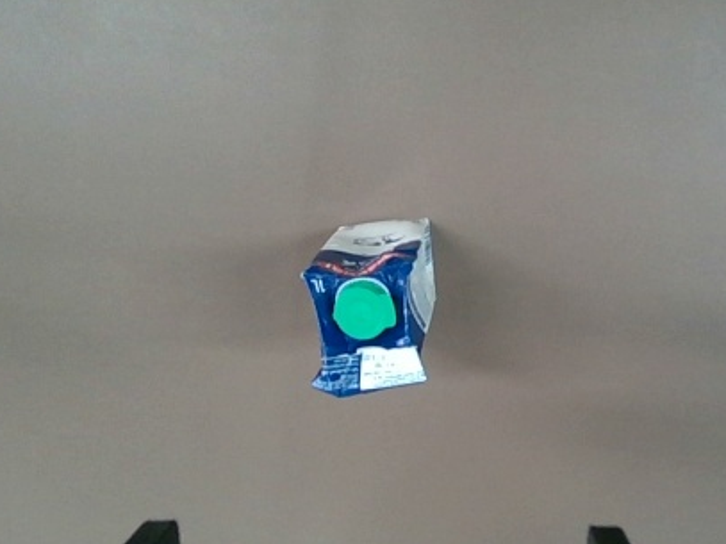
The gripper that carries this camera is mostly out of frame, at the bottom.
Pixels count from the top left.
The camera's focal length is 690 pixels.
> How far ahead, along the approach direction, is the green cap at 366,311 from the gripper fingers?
Around 22.1 cm.
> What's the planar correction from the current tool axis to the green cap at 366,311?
Left by 2.5 cm; up by 2.4 cm.
